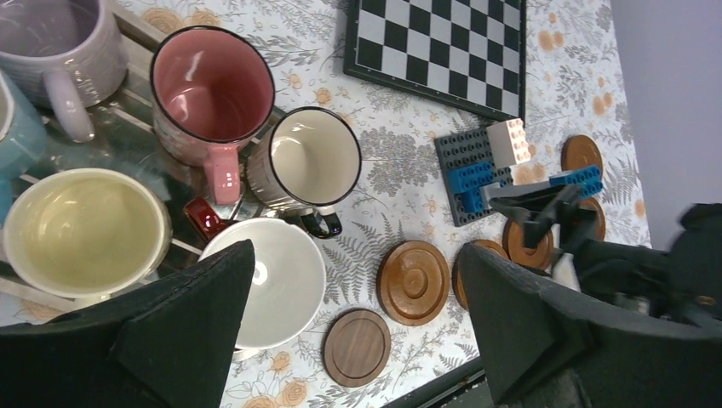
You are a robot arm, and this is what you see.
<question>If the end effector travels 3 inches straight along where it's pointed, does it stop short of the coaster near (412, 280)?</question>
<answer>Yes.</answer>
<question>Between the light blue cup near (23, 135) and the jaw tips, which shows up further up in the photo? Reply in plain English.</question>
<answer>In the photo, the light blue cup near (23, 135) appears further up.</answer>
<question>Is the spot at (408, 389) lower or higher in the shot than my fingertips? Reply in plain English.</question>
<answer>The spot at (408, 389) is lower in the shot.</answer>
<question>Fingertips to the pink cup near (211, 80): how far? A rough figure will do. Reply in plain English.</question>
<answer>It measures 11 inches.</answer>
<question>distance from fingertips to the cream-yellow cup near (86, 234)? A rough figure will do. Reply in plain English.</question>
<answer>11 inches, roughly.</answer>
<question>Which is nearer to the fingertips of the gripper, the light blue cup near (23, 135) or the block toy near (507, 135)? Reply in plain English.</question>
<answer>The nearer one: the light blue cup.</answer>
